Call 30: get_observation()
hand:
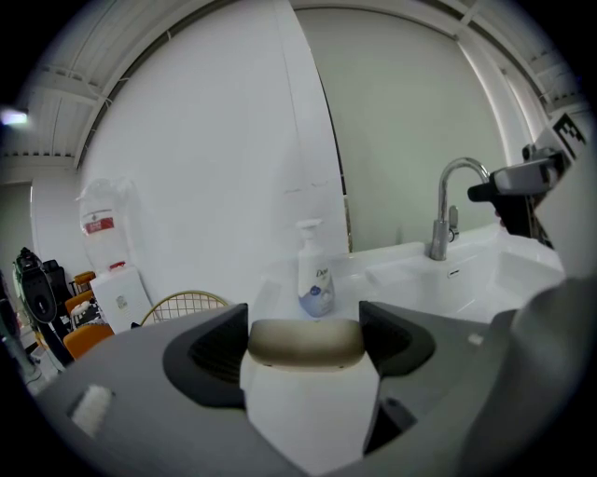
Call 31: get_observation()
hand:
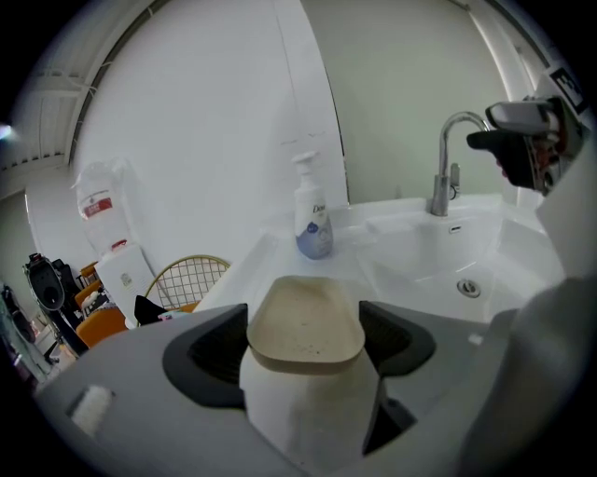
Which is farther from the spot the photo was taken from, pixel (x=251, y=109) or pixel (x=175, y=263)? pixel (x=175, y=263)
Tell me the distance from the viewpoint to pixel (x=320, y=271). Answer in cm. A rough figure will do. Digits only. 21
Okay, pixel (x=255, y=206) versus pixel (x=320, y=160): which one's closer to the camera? pixel (x=320, y=160)
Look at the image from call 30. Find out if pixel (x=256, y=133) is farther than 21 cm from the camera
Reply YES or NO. YES
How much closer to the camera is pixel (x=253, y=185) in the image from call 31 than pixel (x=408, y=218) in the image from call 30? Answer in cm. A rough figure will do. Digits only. 11
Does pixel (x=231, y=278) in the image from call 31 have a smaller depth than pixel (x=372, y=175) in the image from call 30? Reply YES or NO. YES
